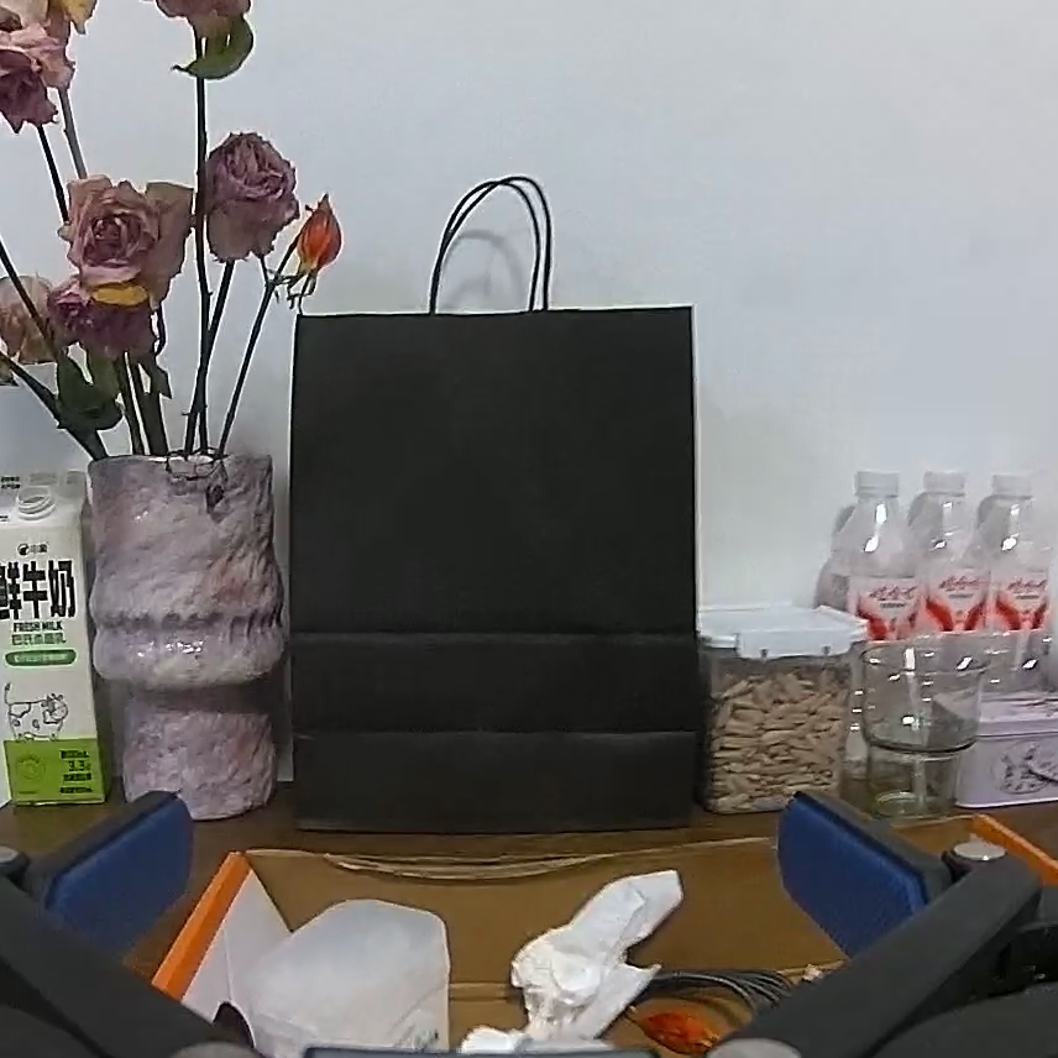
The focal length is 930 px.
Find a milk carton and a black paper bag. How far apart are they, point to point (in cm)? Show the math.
Milk carton: pixel (45, 647), depth ≈ 58.2 cm
Black paper bag: pixel (496, 560), depth ≈ 56.3 cm
Offset across the image ≈ 31.4 cm
Depth offset = 58.2 − 56.3 = 1.9 cm
Straight-line distance = √(offset across the image² + depth offset²) = √(31.4² + 1.9²) = 31.5 cm
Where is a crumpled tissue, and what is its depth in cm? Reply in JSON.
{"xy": [595, 937], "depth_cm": 34.9}
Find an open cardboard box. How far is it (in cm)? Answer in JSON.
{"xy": [218, 918], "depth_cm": 30.8}
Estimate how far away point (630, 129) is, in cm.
63.7
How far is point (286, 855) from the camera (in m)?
0.363
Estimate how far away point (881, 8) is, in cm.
61.9
